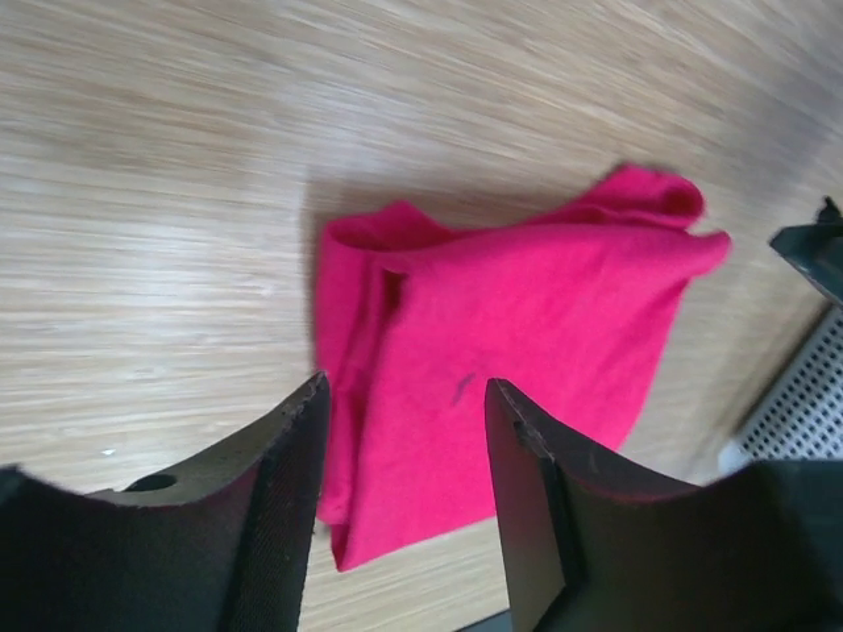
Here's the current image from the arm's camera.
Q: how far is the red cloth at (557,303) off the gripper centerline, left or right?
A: right by 7.4 cm
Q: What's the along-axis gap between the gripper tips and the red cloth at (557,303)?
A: 9.5 cm
